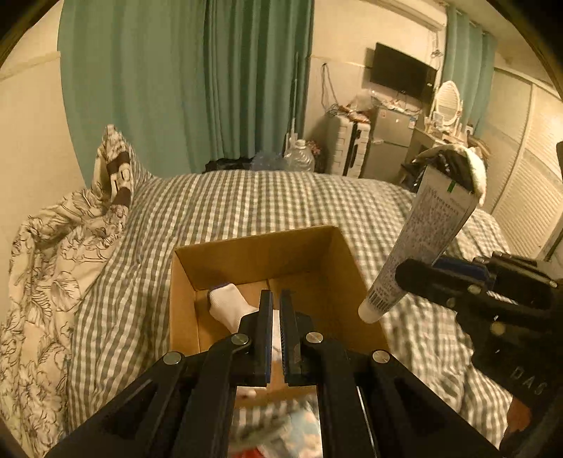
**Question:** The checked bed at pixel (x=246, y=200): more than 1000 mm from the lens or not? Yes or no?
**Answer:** no

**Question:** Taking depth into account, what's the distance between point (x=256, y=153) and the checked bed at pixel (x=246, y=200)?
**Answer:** roughly 1830 mm

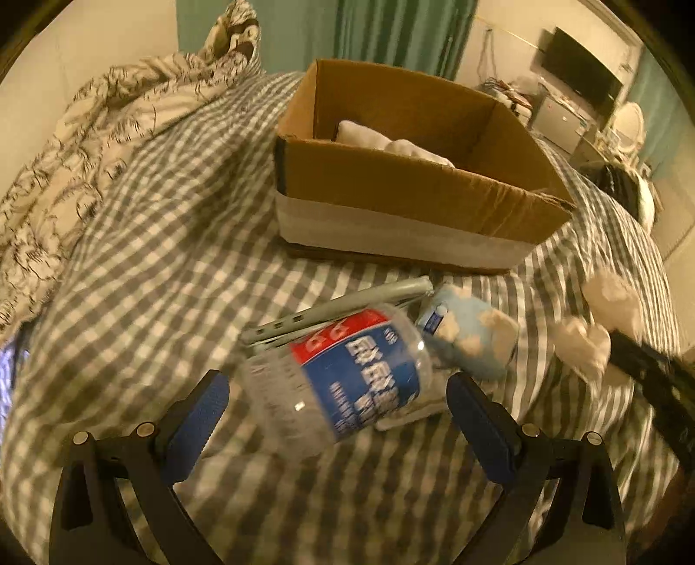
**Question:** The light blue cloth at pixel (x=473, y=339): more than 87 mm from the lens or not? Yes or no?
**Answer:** yes

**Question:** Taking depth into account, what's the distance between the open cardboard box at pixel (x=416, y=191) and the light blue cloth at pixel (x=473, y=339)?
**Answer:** roughly 103 mm

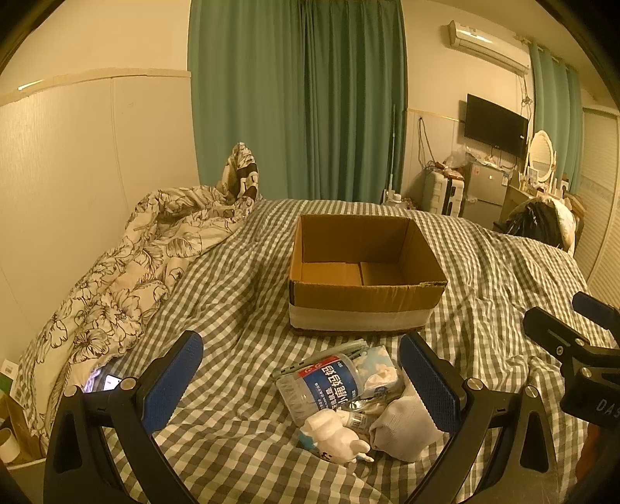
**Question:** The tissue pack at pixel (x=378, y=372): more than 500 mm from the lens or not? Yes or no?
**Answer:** no

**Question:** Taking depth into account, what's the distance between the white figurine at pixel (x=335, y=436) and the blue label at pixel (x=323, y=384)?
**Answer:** roughly 64 mm

